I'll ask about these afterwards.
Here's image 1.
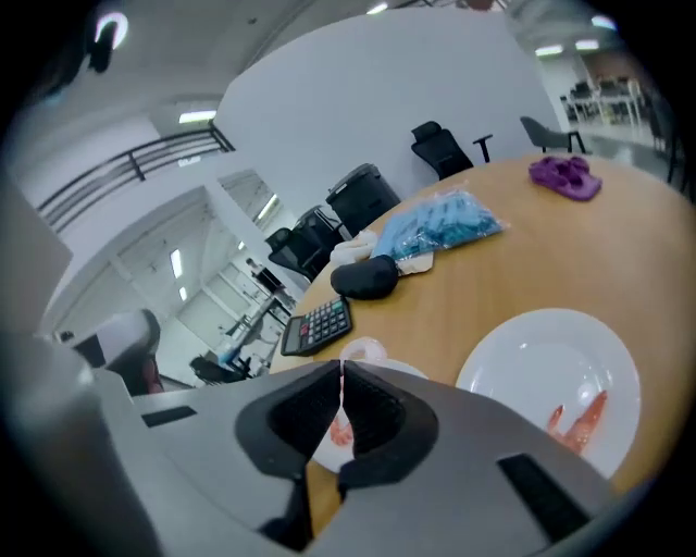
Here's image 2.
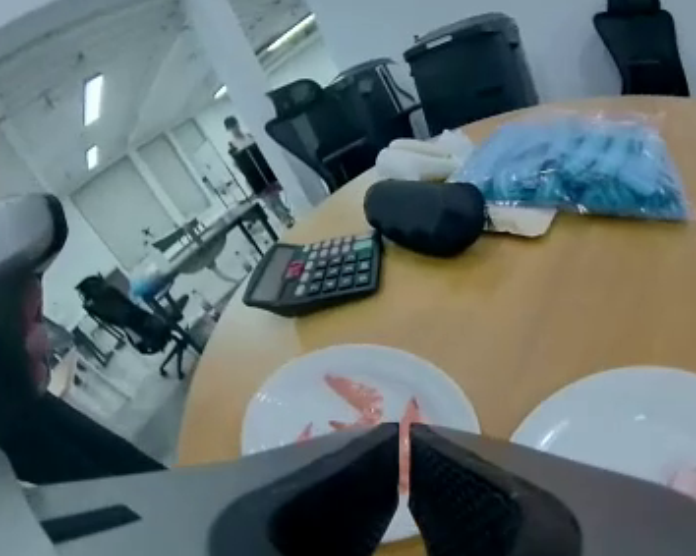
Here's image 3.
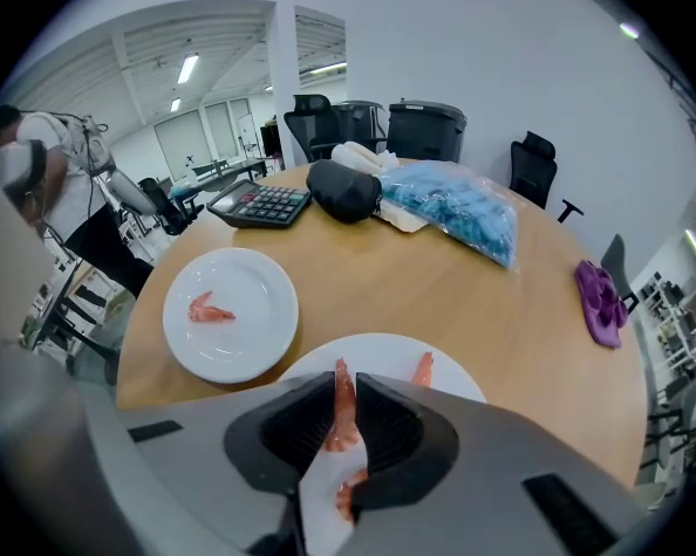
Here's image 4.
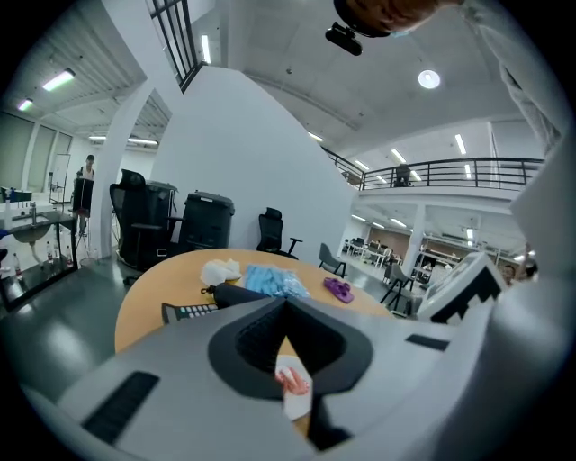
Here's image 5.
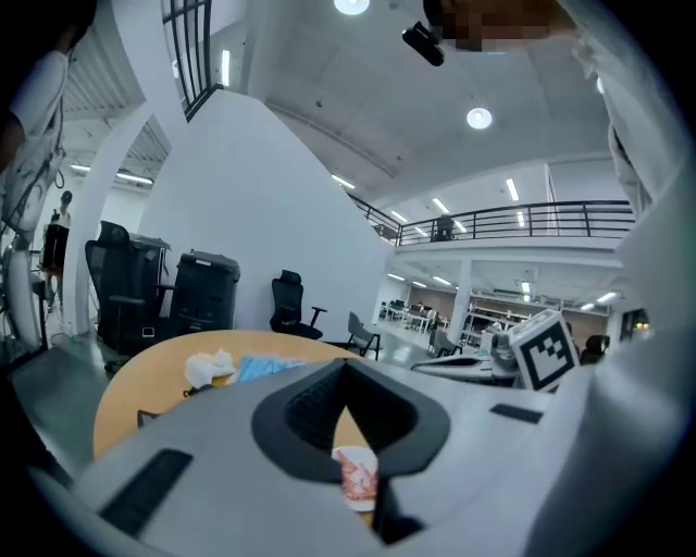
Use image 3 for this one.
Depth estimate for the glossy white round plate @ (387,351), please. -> Its depth is about 12 centimetres.
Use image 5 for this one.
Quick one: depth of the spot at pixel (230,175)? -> That's 162 centimetres.
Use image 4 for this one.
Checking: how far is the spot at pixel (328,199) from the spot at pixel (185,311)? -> Approximately 288 centimetres.
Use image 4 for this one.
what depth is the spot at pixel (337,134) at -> Somewhere near 429 centimetres.
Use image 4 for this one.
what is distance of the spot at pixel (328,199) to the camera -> It's roughly 276 centimetres from the lens.
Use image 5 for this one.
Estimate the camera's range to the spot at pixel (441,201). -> Estimated at 456 centimetres.
